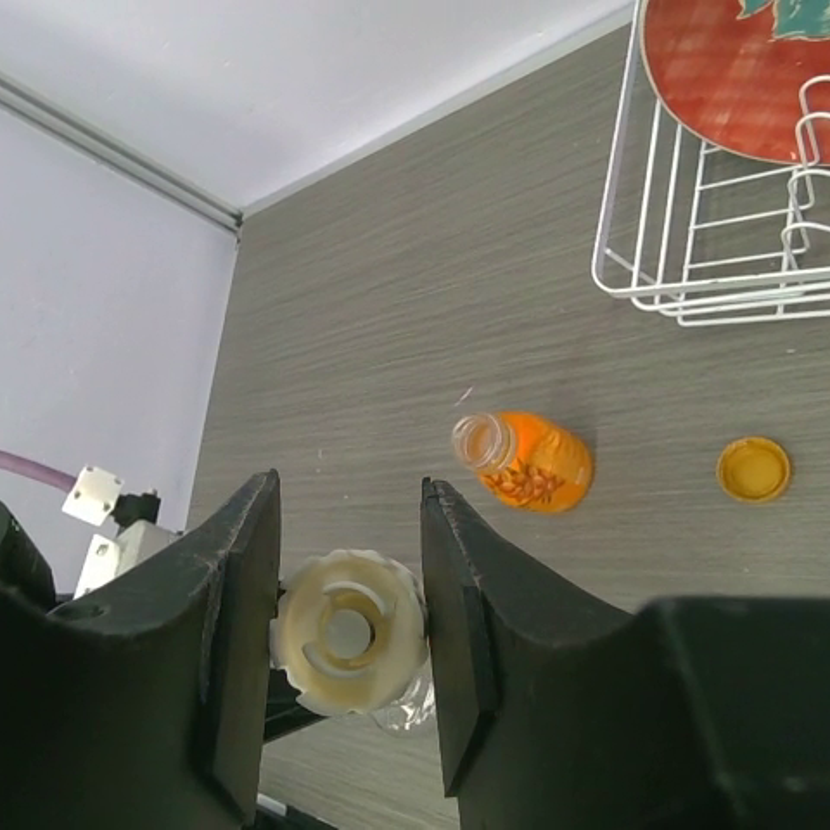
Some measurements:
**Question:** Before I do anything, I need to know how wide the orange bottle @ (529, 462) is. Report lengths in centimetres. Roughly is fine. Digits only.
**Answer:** 6

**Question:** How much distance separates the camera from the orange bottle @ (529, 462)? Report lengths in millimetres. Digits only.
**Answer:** 450

